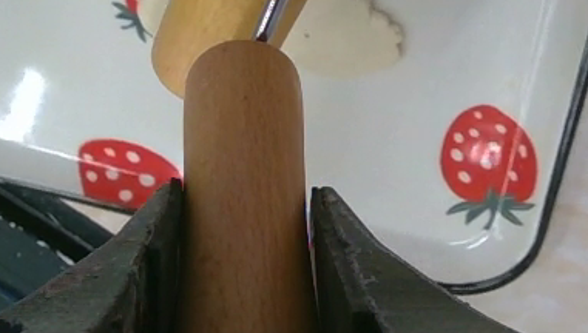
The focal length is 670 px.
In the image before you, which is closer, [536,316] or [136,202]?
[536,316]

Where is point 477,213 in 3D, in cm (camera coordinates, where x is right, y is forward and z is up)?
(9.0, 33.5, -2.3)

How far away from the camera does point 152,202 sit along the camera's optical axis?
0.126 metres

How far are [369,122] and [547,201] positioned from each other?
0.298 ft

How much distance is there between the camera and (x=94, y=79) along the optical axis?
14.17 inches

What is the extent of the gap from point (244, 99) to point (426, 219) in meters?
0.221

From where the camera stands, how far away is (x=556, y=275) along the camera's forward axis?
13.43 inches

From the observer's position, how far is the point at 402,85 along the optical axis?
0.311 metres

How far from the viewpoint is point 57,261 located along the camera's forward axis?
442 millimetres

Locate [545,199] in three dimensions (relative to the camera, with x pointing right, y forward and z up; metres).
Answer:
(0.119, 0.322, -0.015)

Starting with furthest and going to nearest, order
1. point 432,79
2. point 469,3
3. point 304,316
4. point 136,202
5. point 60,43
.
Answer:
point 136,202 → point 60,43 → point 432,79 → point 469,3 → point 304,316

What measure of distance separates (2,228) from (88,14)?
18.1cm

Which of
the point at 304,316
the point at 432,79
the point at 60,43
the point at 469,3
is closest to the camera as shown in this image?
the point at 304,316

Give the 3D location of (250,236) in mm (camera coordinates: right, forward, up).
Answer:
(-8, 122, -12)

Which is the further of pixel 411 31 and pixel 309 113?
pixel 309 113

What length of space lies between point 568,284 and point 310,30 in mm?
180

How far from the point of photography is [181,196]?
0.134 meters

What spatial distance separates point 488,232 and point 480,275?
0.028m

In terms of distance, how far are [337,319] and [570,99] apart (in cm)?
24.5

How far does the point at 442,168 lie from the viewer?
0.327 metres

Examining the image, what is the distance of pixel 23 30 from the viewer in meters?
0.358

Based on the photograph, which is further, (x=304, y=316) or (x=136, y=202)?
(x=136, y=202)

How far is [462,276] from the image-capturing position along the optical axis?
1.171 ft
